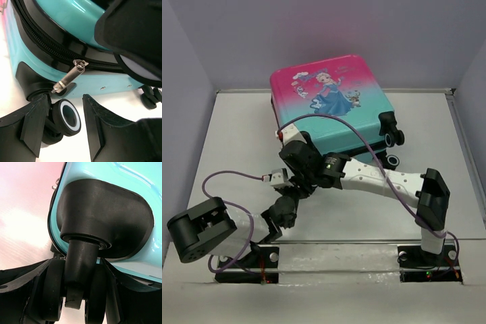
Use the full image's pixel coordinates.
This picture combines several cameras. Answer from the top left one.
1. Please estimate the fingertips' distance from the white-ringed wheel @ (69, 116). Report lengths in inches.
1.7
